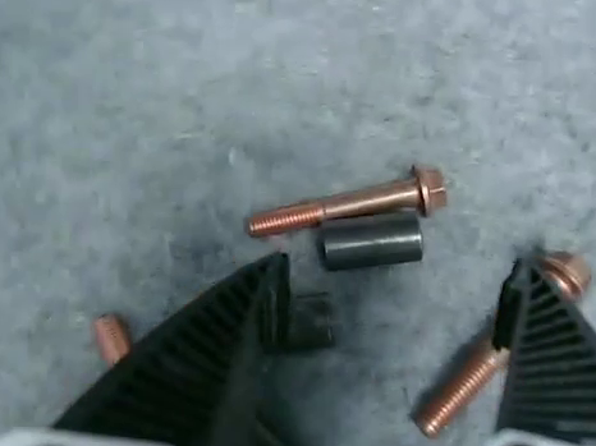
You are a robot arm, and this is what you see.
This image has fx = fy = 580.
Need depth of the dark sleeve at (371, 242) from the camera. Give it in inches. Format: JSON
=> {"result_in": 7.6}
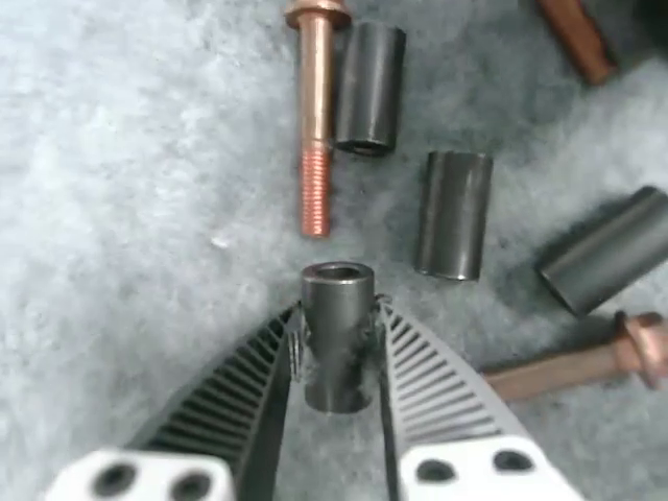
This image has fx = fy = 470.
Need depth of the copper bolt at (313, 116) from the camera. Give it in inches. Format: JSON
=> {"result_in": 5.5}
